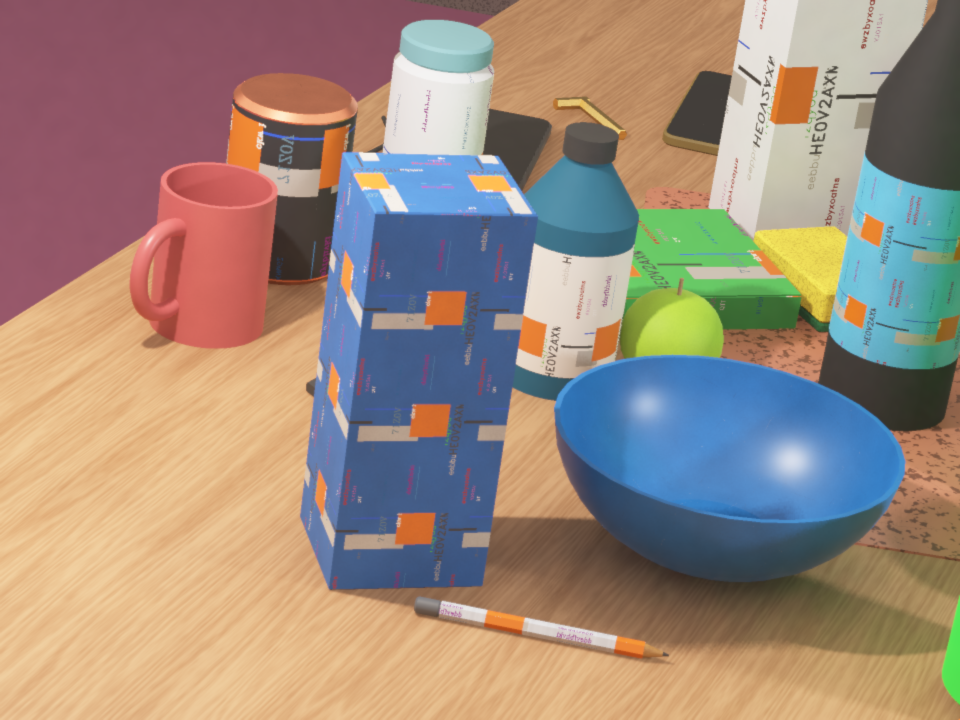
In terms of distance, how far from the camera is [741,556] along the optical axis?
54.60 inches

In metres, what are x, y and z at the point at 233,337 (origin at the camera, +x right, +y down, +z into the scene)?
(-0.140, -0.013, 1.610)

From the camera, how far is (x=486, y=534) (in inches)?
54.87

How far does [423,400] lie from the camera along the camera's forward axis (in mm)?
1350

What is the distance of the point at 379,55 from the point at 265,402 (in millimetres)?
2416

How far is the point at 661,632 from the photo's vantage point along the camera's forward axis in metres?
1.391

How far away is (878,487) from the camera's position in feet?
4.805

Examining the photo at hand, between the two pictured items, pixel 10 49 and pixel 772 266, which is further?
pixel 10 49

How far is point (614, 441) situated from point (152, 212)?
190.4 cm

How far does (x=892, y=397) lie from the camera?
1615 mm

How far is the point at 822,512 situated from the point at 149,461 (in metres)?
0.354

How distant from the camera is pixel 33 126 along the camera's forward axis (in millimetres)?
3536

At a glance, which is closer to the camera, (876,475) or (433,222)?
(433,222)

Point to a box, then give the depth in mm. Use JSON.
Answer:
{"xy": [415, 369], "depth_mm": 1341}

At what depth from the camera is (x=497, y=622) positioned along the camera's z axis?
1369 millimetres

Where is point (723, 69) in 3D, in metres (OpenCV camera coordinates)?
(0.185, -0.220, 2.151)

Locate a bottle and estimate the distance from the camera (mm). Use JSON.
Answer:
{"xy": [576, 264], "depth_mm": 1568}

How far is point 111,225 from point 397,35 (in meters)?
0.841
